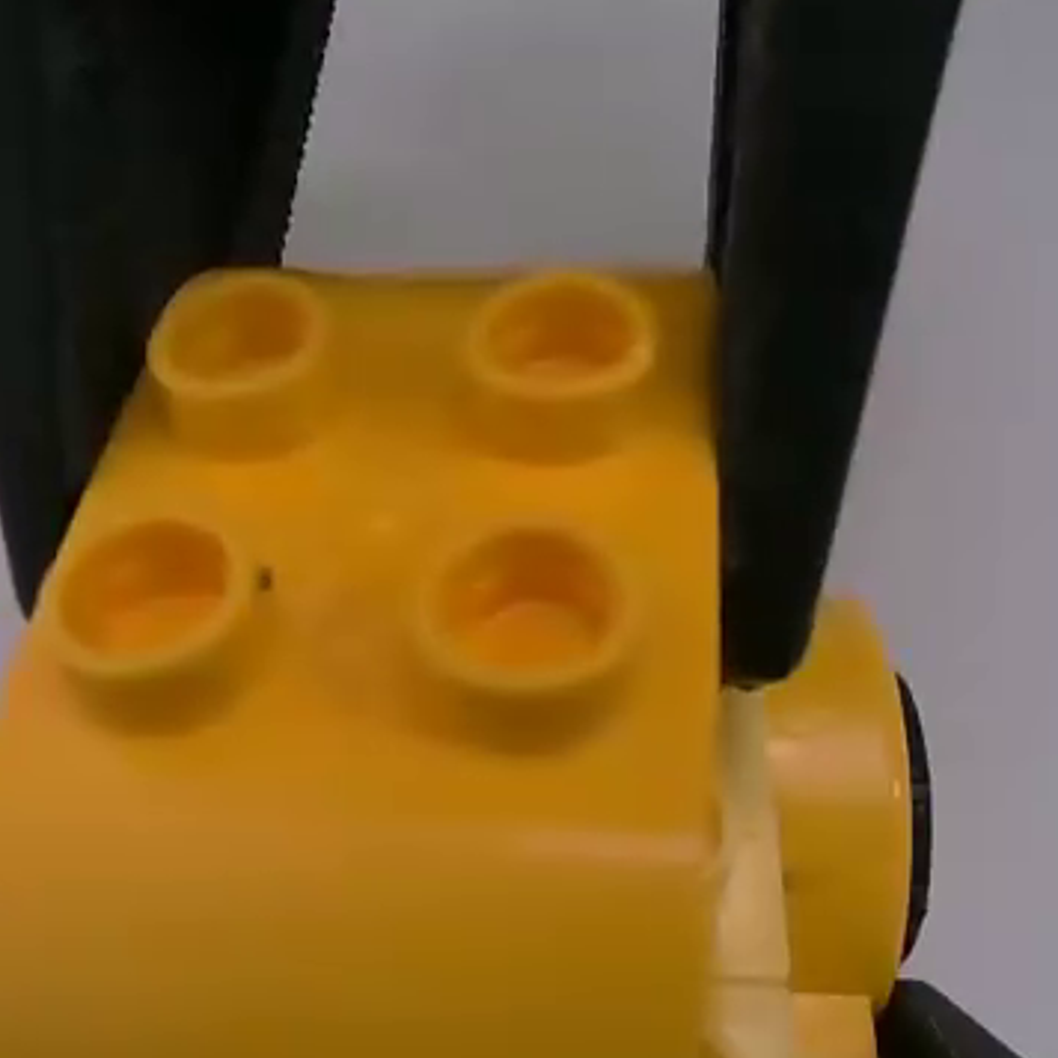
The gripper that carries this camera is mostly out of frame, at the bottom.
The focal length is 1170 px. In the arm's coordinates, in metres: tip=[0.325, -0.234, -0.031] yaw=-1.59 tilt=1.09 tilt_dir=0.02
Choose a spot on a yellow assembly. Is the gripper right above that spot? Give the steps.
Yellow assembly: pixel (310, 1011)
Where the gripper would land: (492, 1056)
Offset right in the picture ≈ -0.003 m
Offset up in the picture ≈ -0.013 m (measured in the arm's xy plane; from this camera angle, the point appears above the landing spot)
Picture right, in the arm's axes = (cos(yaw), sin(yaw)) = (cos(-1.59), sin(-1.59)) = (-0.019, -1.000)
Picture up, in the arm's axes = (-sin(yaw), cos(yaw)) = (1.000, -0.019)
Move = offset right × picture right + offset up × picture up = -0.003 × (-0.019, -1.000) + (-0.013) × (1.000, -0.019) = (-0.013, 0.003) m
Target = tip + move = (0.325, -0.234) + (-0.013, 0.003) = (0.312, -0.231) m
Distance to move = √((-0.013)² + 0.003²) = 0.013 m
Lined up (within 0.02 m)? 0.013 < 0.02, so yes
